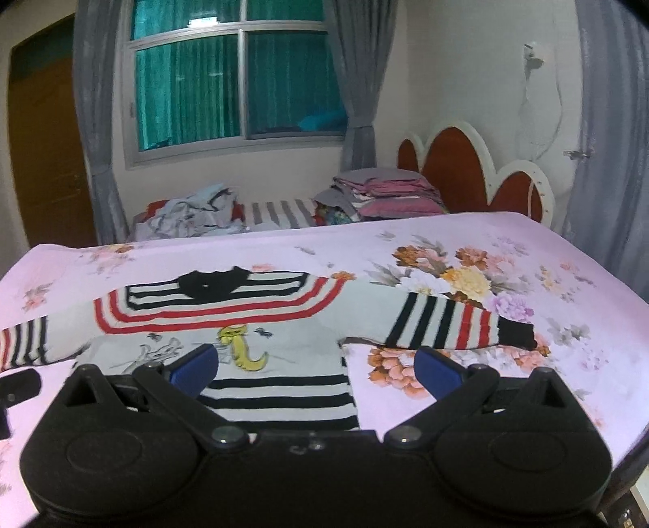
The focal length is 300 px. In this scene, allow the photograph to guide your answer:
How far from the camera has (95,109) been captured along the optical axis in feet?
4.435

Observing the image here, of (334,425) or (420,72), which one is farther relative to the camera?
(420,72)

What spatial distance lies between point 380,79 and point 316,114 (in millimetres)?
542

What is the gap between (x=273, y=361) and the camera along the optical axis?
1.341ft

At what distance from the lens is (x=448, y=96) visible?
1.502m

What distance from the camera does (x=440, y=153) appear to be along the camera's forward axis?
5.198 feet

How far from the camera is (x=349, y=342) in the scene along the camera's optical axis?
45.4cm

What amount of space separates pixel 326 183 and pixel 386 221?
138.1 cm

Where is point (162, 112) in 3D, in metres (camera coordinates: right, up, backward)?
(-1.114, 1.154, -1.704)

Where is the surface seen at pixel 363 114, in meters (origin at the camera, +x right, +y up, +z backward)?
(0.314, 1.147, -1.928)

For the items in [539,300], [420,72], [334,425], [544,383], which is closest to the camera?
[544,383]

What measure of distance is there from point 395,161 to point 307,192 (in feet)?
2.381

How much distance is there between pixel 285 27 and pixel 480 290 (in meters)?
2.122

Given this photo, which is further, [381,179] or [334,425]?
[381,179]

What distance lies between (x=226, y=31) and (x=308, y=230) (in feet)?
5.924

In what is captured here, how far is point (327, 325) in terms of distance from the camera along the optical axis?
1.570 feet

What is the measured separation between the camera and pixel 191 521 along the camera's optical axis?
0.105ft

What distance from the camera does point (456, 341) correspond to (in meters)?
0.436

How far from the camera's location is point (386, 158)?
2.150 meters

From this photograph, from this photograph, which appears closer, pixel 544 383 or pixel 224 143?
pixel 544 383

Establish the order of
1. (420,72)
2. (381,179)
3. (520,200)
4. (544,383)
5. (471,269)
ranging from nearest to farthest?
(544,383) < (471,269) < (520,200) < (381,179) < (420,72)

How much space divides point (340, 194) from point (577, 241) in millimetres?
1161

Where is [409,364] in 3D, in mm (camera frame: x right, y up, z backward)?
(129, -127, -410)
